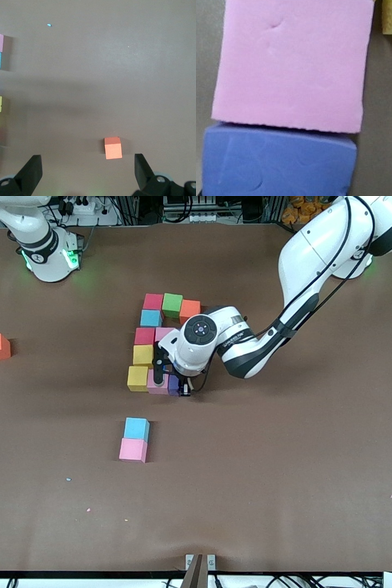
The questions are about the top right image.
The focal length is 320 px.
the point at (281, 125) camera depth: 4.8 inches
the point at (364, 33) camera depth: 4.9 inches
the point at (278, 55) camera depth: 4.9 inches
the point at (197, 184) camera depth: 7.3 inches
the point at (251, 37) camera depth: 4.9 inches
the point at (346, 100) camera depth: 4.9 inches
